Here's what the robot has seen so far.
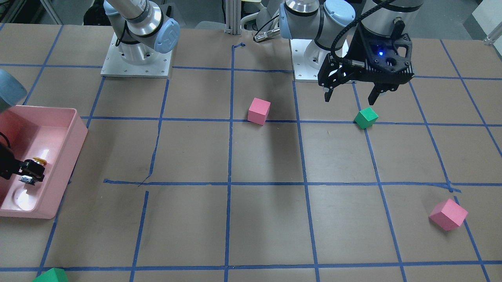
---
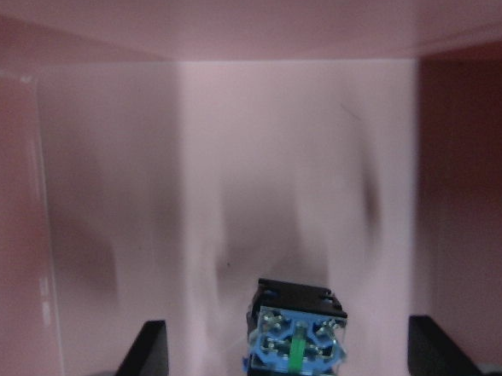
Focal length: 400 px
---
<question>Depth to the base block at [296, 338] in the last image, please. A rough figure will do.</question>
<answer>6 inches.</answer>
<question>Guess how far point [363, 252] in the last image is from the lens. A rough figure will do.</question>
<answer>7 inches.</answer>
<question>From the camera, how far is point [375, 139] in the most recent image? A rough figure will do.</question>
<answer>6 inches.</answer>
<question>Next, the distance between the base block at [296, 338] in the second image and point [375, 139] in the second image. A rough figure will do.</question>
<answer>3 inches.</answer>
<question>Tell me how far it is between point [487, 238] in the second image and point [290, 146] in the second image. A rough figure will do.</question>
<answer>4 inches.</answer>
